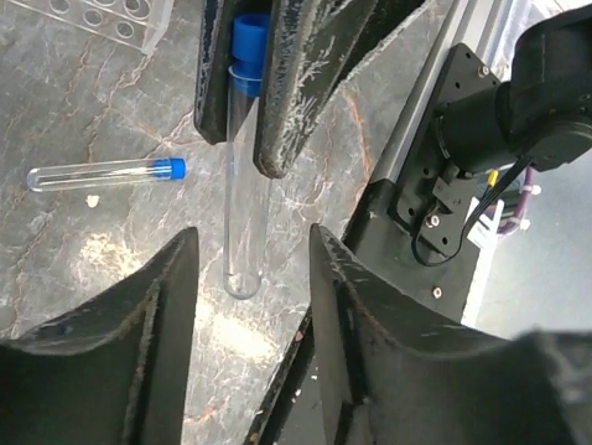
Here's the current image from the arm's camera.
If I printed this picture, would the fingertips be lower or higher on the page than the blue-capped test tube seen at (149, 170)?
In the picture, the fingertips appear lower than the blue-capped test tube seen at (149, 170).

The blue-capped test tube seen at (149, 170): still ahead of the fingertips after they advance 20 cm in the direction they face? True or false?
False

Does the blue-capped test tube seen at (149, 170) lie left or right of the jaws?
To grasp the blue-capped test tube seen at (149, 170), the jaws have to slide left.

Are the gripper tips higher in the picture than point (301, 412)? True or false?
True.

